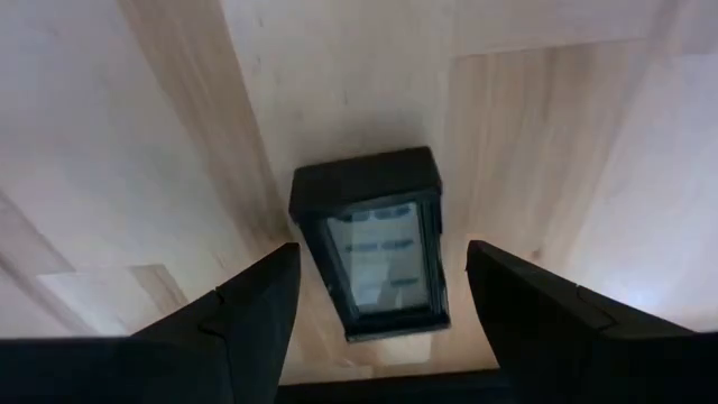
What is the separation between the fingertips and the dark timer at (376, 240)? 0.015 m.
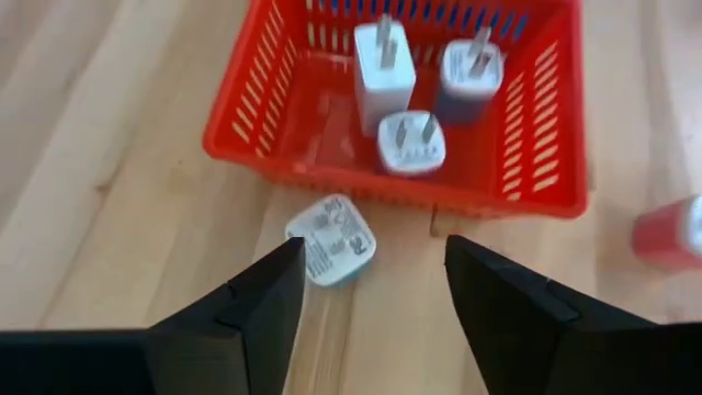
What is the separation between the fingertips and the red tray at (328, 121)? 0.119 m.
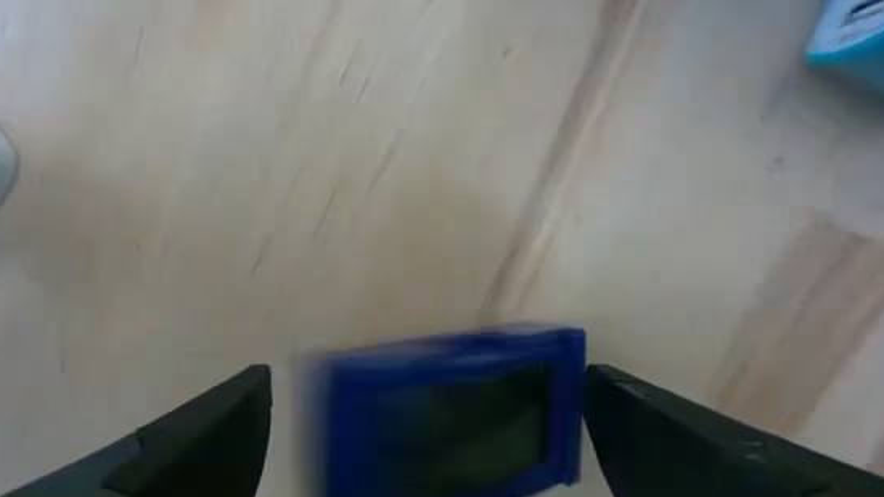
What is the separation between the fingertips and the blue digital timer at (450, 443)? 0.012 m.
